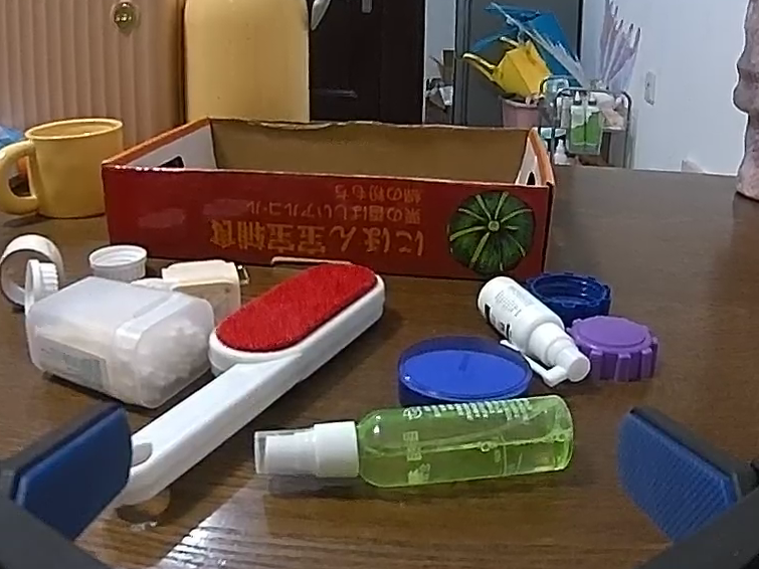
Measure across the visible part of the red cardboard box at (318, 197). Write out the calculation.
Physical size ≈ 32.1 cm
Edges: (103, 188), (551, 207)
Apparent size = √((551 - 103)² + (207 - 188)²) = 448 px
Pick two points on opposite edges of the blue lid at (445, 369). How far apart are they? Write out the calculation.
Physical size ≈ 6.6 cm
Edges: (397, 372), (529, 365)
Apparent size = √((529 - 397)² + (372 - 365)²) = 132 px
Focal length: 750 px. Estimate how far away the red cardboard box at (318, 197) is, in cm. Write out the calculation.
Distance = focal length · physical size / apparent size = 750 · 32.1 / 448 = 53.7 cm
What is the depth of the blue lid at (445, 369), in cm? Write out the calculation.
Distance = focal length · physical size / apparent size = 750 · 6.6 / 132 = 37.5 cm
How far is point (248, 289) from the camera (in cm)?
49.4
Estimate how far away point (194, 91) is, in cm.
77.9
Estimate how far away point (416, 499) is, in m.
0.287
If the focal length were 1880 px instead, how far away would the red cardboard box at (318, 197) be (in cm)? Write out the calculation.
Distance = focal length · physical size / apparent size = 1880 · 32.1 / 448 = 134.7 cm
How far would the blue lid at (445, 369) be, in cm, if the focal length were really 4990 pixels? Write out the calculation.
Distance = focal length · physical size / apparent size = 4990 · 6.6 / 132 = 249.5 cm
